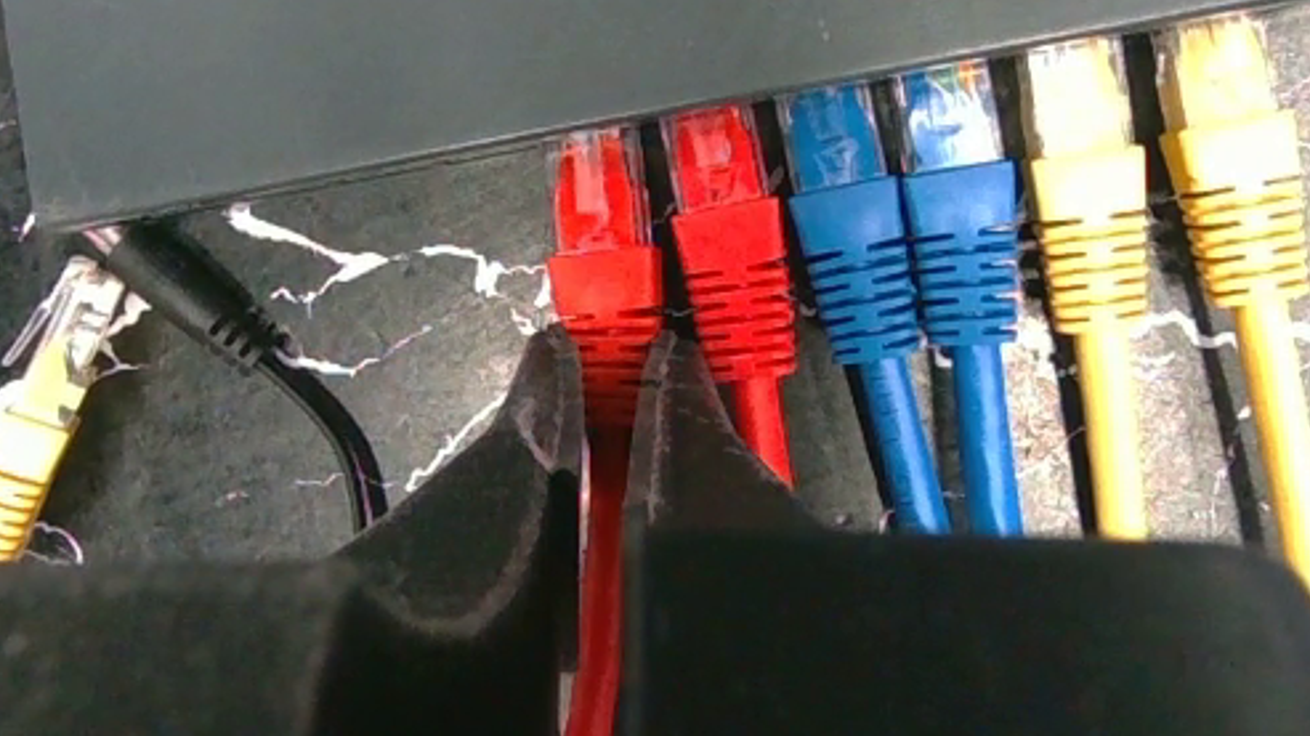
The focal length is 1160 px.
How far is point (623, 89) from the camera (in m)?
0.134
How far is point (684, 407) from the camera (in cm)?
11.3
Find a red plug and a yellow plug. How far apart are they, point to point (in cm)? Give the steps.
Red plug: pixel (726, 208), depth ≈ 14.0 cm
Yellow plug: pixel (1085, 160), depth ≈ 13.6 cm
Offset in the image plane ≈ 4.3 cm
Depth offset = 14.0 − 13.6 = 0.4 cm
Straight-line distance = √(offset in the image plane² + depth offset²) = √(4.3² + 0.4²) = 4.3 cm
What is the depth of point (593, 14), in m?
0.134
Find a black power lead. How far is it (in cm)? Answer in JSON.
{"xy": [147, 253], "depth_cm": 16.6}
